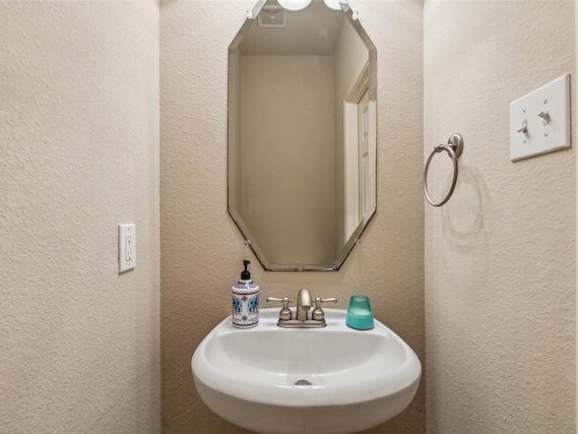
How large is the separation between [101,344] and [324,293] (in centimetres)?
60

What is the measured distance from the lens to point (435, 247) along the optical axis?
88 cm

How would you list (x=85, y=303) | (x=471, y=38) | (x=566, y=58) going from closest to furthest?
(x=566, y=58) → (x=85, y=303) → (x=471, y=38)

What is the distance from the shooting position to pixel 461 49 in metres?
0.75

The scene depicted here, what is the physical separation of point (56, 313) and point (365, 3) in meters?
1.16

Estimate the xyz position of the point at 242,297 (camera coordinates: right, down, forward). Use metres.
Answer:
(-0.13, 0.23, 0.84)

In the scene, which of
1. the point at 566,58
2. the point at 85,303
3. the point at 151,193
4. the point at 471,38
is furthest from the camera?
the point at 151,193

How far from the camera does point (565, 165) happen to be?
48 centimetres

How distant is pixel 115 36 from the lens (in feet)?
2.27

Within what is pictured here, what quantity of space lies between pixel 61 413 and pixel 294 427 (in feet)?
1.36

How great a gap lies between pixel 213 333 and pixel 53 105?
2.03 feet

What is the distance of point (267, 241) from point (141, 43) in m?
0.67

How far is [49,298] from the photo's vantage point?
50 centimetres

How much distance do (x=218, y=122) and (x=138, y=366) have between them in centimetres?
74

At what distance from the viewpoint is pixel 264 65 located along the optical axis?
37.5 inches

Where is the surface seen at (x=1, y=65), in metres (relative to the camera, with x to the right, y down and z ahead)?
(-0.40, -0.21, 0.41)

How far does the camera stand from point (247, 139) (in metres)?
0.95

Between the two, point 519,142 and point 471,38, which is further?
point 471,38

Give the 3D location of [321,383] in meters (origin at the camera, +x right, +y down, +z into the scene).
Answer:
(0.09, 0.44, 0.79)

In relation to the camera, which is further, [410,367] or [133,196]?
[133,196]

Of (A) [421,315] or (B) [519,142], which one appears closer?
(B) [519,142]

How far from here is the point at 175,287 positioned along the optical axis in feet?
3.06

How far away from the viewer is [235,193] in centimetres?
94
